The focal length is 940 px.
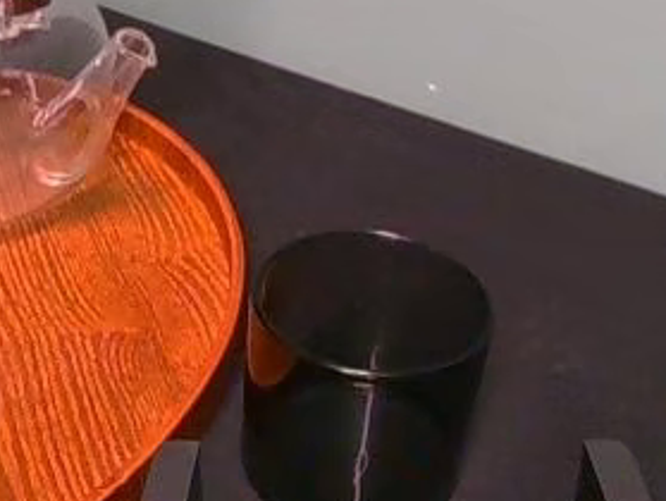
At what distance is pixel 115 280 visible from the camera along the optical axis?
0.352 metres

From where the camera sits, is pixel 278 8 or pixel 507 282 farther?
pixel 278 8

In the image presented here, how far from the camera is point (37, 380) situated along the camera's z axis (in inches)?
11.98

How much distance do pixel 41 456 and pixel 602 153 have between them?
1.004 ft

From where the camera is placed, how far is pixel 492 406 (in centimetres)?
31.6

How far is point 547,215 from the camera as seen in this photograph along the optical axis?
42.5cm

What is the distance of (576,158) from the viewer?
472 mm

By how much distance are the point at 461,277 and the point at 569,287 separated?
109 mm

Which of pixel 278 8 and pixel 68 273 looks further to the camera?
pixel 278 8

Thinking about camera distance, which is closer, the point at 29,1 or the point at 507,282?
the point at 29,1

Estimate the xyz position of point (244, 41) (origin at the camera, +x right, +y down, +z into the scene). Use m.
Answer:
(-0.052, -0.123, 0.549)

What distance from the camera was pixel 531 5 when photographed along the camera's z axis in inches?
17.65

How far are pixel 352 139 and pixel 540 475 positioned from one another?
22.4 centimetres

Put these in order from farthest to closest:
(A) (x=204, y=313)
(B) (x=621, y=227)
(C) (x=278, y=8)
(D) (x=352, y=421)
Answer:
(C) (x=278, y=8), (B) (x=621, y=227), (A) (x=204, y=313), (D) (x=352, y=421)

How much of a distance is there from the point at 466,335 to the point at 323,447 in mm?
56

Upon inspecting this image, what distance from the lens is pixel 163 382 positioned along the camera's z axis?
1.012ft

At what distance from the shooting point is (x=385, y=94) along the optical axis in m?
0.513

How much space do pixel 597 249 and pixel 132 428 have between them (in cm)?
21.7

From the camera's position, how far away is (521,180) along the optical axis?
452 millimetres

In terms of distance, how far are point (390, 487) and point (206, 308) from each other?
11.3 centimetres

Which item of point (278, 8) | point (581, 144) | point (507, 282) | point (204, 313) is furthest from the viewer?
point (278, 8)

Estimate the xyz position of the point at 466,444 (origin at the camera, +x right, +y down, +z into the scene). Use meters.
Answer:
(0.042, 0.061, 0.300)

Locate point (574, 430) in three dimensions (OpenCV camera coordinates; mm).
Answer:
(79, 59, 309)
